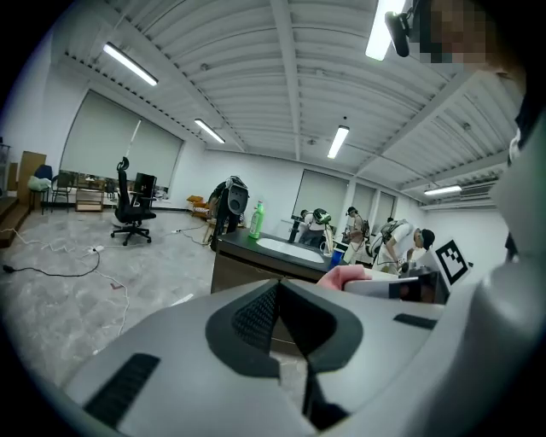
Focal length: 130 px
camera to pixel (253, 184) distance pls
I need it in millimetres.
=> 4272 millimetres
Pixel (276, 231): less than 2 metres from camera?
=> no
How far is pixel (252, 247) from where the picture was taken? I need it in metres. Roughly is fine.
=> 0.66 metres
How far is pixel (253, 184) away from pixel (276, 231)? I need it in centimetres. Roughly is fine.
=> 178 centimetres
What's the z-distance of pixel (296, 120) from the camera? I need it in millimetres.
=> 2085 millimetres
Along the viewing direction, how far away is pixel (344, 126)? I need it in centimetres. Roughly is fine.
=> 172 centimetres
